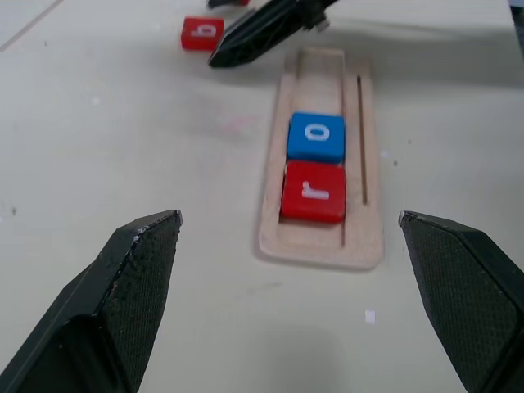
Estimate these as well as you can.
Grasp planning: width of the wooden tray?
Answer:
About 5.9cm
